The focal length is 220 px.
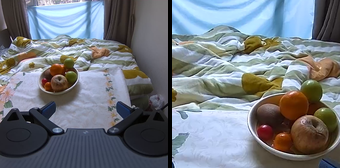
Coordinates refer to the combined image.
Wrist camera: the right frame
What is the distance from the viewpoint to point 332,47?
1.333 m

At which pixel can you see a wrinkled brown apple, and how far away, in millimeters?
[309, 134], 368 millimeters

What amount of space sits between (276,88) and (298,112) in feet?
1.443

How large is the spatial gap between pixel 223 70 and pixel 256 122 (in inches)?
21.76

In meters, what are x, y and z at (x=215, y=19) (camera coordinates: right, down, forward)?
(-0.296, -0.477, 1.597)

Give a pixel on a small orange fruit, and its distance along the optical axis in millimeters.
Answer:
[282,141], 390 millimeters

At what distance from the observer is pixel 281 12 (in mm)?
1601

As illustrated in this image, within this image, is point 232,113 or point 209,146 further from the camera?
point 232,113

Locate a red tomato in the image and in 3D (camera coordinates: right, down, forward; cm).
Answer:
(265, 131), at (1.7, 9.1, 42.1)

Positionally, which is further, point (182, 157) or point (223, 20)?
point (223, 20)

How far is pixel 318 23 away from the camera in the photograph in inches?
60.07

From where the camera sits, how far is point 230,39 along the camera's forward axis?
129.2 centimetres

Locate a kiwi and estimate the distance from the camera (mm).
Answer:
(269, 114), 448 mm

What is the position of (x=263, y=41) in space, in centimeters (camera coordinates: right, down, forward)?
(4.5, -25.4, 132.8)

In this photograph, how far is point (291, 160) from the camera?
0.393 m

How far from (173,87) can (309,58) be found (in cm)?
65.7

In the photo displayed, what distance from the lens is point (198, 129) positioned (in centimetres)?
45.8

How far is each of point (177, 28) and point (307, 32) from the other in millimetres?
994

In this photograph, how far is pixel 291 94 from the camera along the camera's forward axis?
43.2cm

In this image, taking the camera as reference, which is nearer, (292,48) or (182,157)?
(182,157)

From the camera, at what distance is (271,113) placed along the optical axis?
17.58 inches
